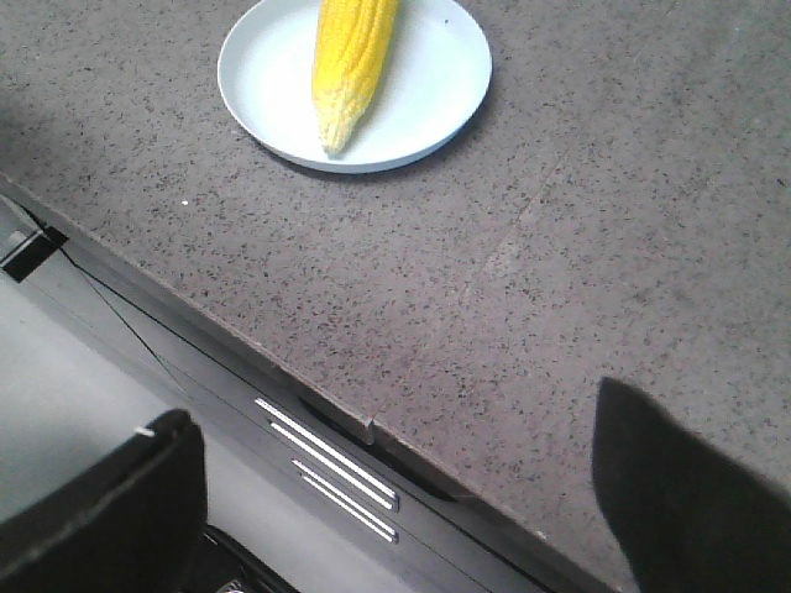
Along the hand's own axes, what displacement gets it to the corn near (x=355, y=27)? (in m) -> 0.029 meters left, 0.086 meters up, 0.324 meters forward
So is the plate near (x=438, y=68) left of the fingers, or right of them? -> Right
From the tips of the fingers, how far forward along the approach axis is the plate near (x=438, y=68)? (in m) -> Roughly 0.362 meters
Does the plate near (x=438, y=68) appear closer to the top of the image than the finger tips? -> Yes
